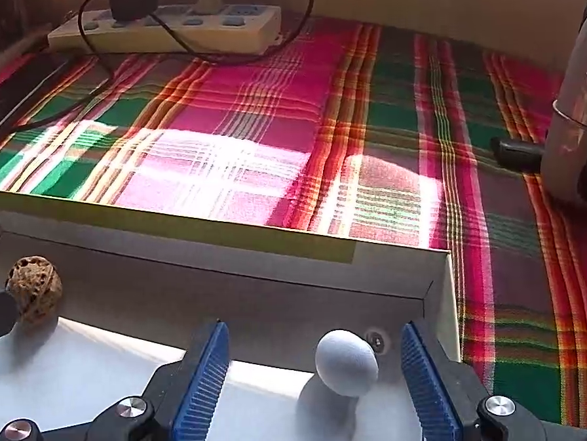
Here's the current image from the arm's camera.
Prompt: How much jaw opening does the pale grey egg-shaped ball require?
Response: The pale grey egg-shaped ball: about 2.5 centimetres.

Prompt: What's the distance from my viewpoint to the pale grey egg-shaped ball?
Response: Somewhere near 13.5 centimetres.

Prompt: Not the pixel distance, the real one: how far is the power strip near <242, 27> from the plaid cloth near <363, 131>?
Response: 15.8 centimetres or so.

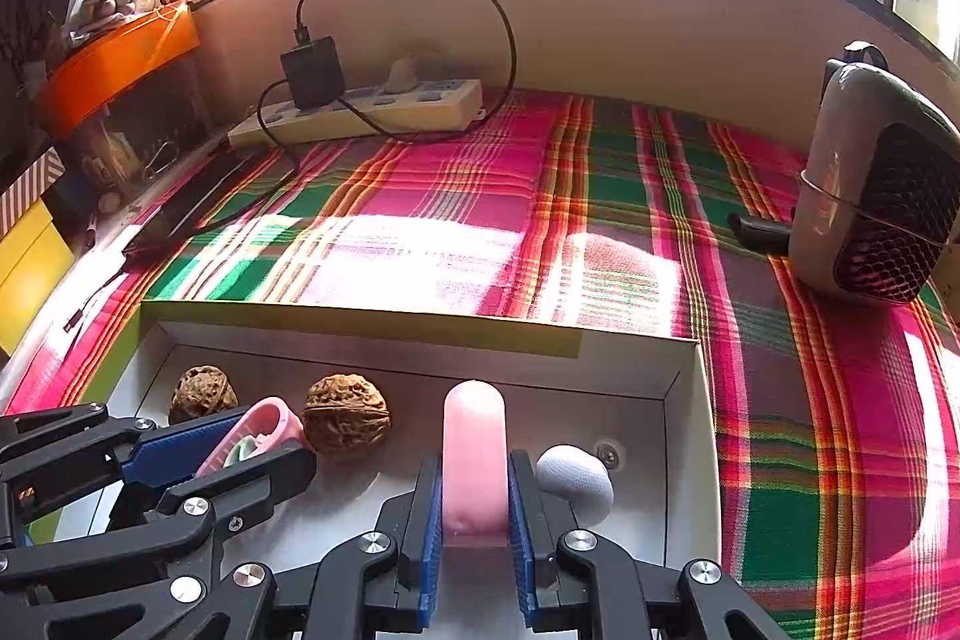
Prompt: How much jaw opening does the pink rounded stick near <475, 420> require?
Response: The pink rounded stick near <475, 420>: about 1.7 centimetres.

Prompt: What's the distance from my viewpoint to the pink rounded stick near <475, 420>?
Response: Somewhere near 11.3 centimetres.

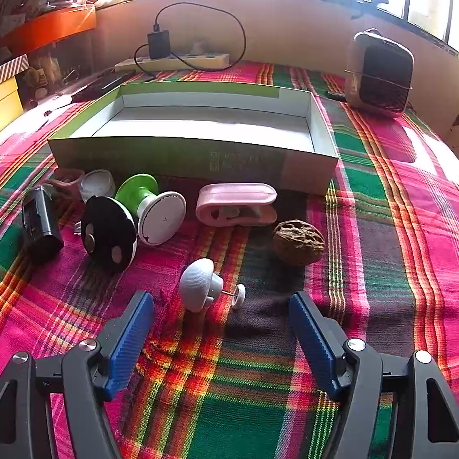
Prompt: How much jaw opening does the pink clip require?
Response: The pink clip: about 2.5 centimetres.

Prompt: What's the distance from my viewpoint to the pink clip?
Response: Somewhere near 14.1 centimetres.

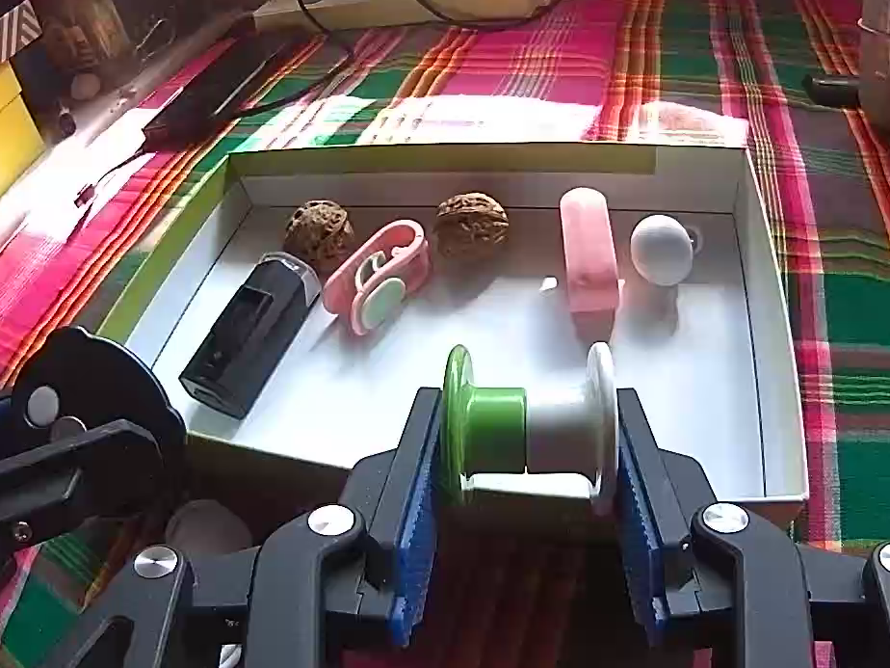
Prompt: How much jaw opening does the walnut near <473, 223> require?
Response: The walnut near <473, 223>: about 2.8 centimetres.

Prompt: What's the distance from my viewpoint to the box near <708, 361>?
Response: Somewhere near 19.5 centimetres.

